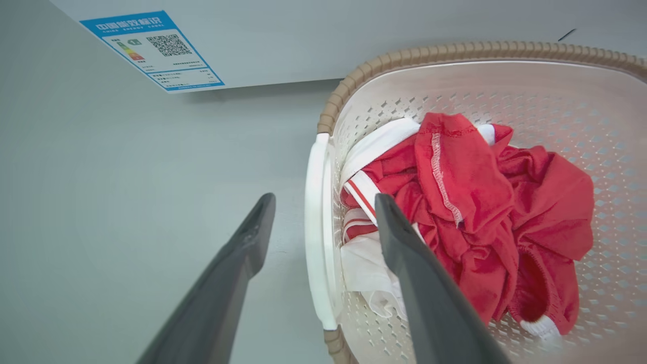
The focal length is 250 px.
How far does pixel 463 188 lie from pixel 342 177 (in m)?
0.104

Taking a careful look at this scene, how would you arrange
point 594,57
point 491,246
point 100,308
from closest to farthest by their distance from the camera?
point 594,57, point 491,246, point 100,308

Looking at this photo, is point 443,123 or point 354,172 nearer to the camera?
point 443,123

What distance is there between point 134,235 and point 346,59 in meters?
0.326

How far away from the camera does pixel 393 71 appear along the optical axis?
0.172m

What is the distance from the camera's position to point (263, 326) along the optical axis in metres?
0.288

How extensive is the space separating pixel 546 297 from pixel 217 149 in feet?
1.233

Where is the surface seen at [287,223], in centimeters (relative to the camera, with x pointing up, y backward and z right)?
(-3.7, -30.6, -4.5)

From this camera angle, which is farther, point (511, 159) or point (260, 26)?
point (511, 159)

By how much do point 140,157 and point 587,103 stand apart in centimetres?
48.2

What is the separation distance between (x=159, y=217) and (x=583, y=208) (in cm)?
45.2

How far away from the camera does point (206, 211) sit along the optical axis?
12.10 inches

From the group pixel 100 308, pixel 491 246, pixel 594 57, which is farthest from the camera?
pixel 100 308

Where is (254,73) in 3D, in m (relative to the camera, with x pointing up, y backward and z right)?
(0.131, -0.266, -0.076)

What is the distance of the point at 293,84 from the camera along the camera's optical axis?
328 millimetres

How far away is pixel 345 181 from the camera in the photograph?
227 millimetres

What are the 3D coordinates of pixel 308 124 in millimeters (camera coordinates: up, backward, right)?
(91, -321, -20)

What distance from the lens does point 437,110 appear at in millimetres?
221

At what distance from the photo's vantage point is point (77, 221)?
0.301m

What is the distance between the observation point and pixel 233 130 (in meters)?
0.321

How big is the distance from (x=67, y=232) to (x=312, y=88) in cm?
36.6

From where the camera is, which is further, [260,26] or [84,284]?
[84,284]

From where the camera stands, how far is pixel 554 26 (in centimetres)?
21.6
